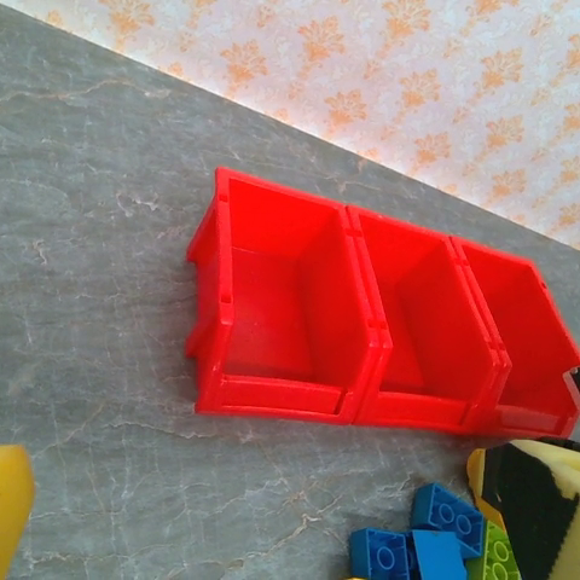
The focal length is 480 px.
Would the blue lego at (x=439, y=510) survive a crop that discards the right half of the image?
no

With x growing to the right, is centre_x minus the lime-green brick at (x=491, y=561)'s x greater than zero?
no

